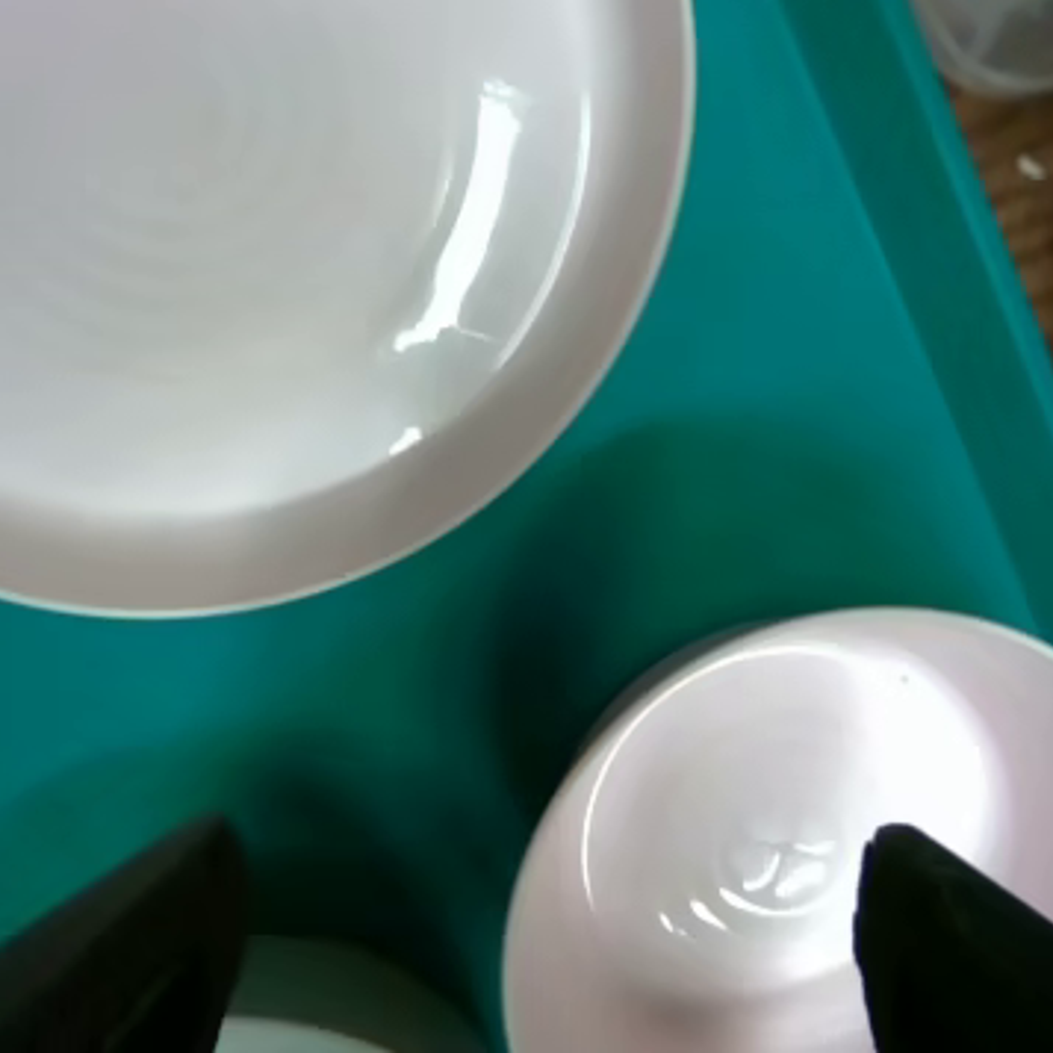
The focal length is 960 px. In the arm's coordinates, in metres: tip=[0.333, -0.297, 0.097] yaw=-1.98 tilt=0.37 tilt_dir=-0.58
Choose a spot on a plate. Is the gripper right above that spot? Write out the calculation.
Plate: at (146, 261)
Where the gripper would land: (518, 647)
Error right in the image ≈ -0.072 m
Error up in the image ≈ 0.076 m
Image right, in the arm's axes = (cos(yaw), sin(yaw)) = (cos(-1.98), sin(-1.98)) = (-0.398, -0.917)
Image up, in the arm's axes = (-sin(yaw), cos(yaw)) = (0.917, -0.398)
Move = error right × image right + error up × image up = -0.072 × (-0.398, -0.917) + 0.076 × (0.917, -0.398) = (0.098, 0.036) m
Goal = tip + move = (0.333, -0.297) + (0.098, 0.036) = (0.431, -0.261) m
Length of the move = √(0.098² + 0.036²) = 0.104 m
Lined up (within 0.02 m)? 0.104 ≥ 0.02, so no
